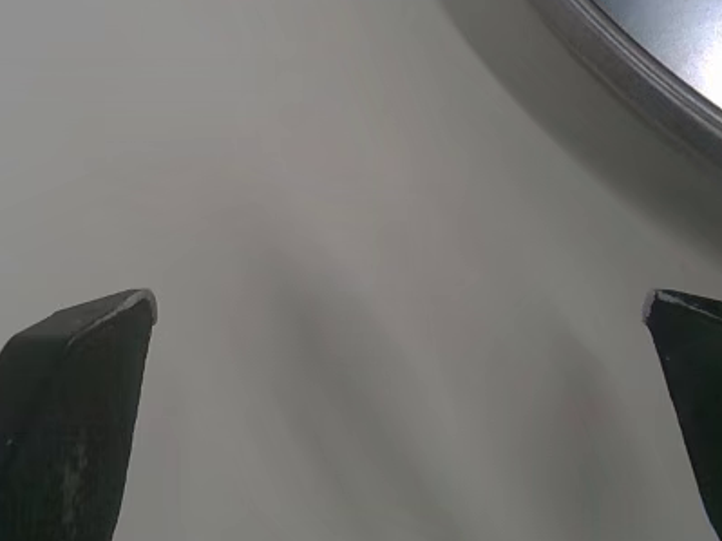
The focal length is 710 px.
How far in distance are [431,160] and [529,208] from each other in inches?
0.84

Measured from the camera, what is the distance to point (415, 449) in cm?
13.2

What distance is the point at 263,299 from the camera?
0.468 feet

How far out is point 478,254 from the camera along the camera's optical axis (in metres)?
0.135

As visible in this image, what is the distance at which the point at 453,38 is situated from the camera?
0.468 feet

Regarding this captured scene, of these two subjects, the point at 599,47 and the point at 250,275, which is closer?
the point at 599,47

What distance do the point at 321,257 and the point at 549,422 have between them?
5.2 cm

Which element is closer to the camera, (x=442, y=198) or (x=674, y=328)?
(x=674, y=328)

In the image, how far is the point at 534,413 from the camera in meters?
0.128

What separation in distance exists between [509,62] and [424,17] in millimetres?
20

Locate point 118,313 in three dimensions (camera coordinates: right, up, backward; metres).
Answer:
(-0.030, -0.005, -0.087)

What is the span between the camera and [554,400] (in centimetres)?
12.7

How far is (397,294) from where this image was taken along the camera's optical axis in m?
0.138

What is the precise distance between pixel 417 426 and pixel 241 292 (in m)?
0.043

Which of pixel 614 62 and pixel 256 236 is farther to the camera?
pixel 256 236

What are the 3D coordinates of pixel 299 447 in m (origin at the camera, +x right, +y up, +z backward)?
(-0.012, -0.034, -0.136)

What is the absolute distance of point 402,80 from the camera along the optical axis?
0.144 metres

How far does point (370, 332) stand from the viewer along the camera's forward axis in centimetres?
13.8

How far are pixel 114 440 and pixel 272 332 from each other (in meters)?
0.058

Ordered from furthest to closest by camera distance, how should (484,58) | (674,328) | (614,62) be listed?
(484,58) > (614,62) > (674,328)

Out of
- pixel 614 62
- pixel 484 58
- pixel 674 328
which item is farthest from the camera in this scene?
pixel 484 58

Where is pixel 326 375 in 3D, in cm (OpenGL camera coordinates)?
(-0.7, -2.0, -13.8)

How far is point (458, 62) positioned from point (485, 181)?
25mm
